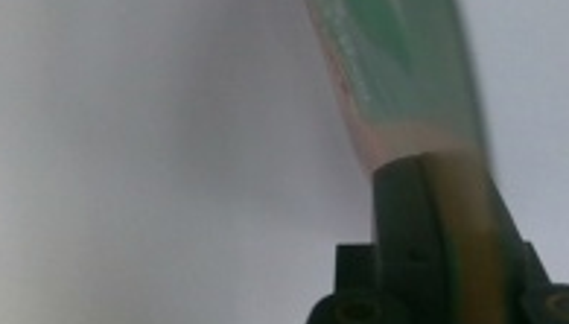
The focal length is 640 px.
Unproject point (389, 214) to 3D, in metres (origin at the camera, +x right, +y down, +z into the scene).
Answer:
(0.016, 0.008, 0.092)

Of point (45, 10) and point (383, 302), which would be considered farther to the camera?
point (45, 10)

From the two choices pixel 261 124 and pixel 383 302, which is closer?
pixel 383 302

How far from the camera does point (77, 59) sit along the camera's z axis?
252 mm

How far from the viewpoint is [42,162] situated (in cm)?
25.5

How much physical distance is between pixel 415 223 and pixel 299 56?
16.0 cm

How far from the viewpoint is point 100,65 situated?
0.251 meters

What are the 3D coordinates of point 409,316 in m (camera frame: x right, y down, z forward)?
(0.015, 0.018, 0.072)

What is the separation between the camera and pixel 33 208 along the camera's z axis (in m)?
0.257

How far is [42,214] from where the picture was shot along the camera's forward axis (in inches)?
10.11

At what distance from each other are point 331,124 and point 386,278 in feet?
0.526

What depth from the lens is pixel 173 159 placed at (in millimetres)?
251

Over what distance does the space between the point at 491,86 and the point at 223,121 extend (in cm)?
10.5

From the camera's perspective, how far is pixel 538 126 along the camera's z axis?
0.242 m

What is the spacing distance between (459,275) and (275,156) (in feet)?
0.553

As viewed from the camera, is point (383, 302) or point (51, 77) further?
point (51, 77)

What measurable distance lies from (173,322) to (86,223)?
2.00 inches

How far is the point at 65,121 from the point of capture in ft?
0.832

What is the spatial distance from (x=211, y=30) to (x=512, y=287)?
189mm

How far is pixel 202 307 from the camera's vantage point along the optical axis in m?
0.253

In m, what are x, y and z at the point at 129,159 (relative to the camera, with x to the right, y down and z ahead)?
(-0.058, -0.001, 0.252)
